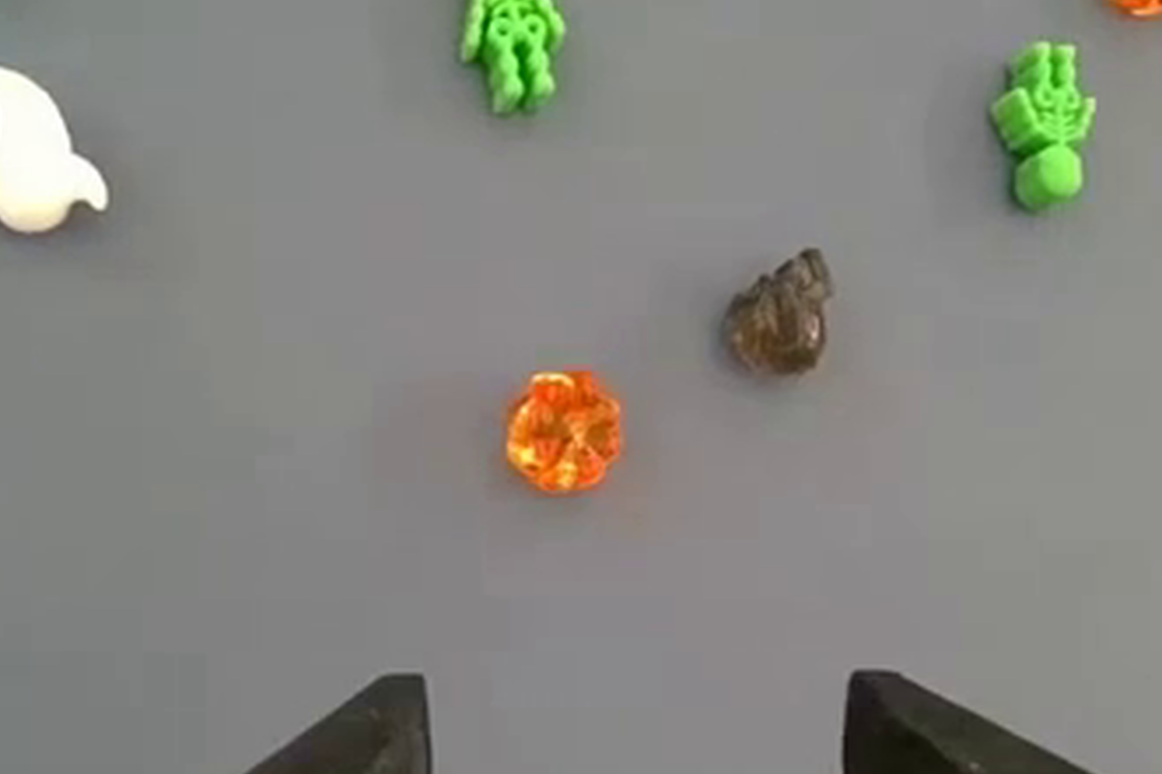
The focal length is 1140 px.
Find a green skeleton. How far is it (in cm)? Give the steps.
Location: (516, 26)
Edge pixels: (468, 17), (566, 21)
Size in the image = √((566 − 468)² + (21 − 17)²) = 98 px
Real size ≈ 1.9 cm
Depth = focal length × real size / size in the image = 1140 × 1.9 / 98 = 22.1 cm
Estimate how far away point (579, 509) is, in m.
0.225
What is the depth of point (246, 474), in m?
0.209
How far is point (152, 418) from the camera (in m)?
0.205
